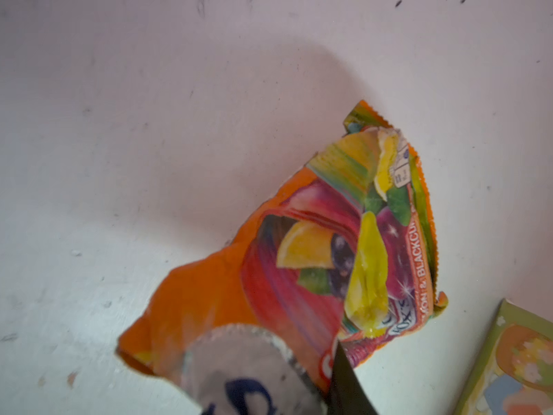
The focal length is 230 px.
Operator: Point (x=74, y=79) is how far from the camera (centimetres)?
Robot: 11.1
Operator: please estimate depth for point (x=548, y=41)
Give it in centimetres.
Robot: 18.5
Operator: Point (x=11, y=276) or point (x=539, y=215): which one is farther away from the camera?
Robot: point (x=539, y=215)
